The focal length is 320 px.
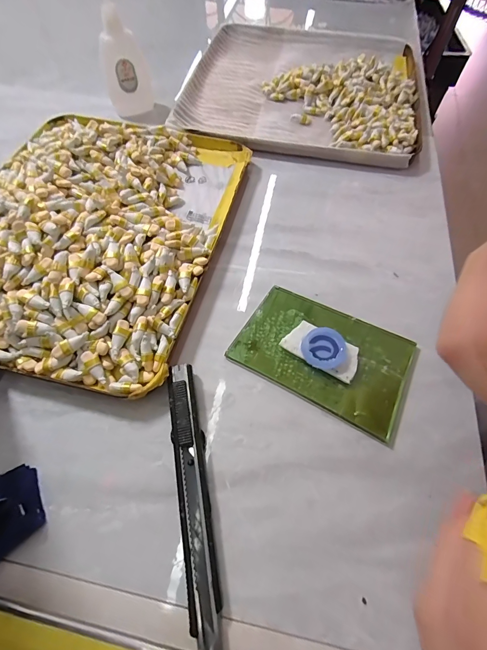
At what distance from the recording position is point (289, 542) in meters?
0.160

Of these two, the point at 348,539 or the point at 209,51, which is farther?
the point at 209,51

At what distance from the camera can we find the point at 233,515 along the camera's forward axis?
0.165 meters

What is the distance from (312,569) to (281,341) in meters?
0.119

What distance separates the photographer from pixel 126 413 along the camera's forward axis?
189mm

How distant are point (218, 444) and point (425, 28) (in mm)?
1865

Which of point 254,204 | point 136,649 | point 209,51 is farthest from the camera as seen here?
point 209,51

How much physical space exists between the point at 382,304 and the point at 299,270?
0.207 feet

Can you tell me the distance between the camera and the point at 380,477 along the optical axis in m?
0.174

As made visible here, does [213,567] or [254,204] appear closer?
[213,567]

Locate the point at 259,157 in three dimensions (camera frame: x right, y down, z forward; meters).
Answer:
(0.015, -0.157, 0.303)

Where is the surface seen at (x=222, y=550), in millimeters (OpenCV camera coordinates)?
(-10, 110, 157)

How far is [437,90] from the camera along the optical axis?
1325 mm

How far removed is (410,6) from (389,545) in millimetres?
664

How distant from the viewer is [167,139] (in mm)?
291

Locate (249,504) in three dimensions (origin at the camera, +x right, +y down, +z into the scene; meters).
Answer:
(0.003, 0.093, 0.167)

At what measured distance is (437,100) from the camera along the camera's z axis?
1395 millimetres

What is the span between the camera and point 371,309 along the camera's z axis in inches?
8.86

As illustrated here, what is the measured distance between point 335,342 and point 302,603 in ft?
0.437

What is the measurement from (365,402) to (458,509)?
0.222ft

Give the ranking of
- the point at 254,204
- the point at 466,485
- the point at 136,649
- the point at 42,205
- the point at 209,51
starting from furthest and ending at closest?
the point at 209,51, the point at 254,204, the point at 42,205, the point at 466,485, the point at 136,649

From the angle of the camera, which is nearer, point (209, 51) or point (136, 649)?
point (136, 649)

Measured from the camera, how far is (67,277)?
7.80 inches
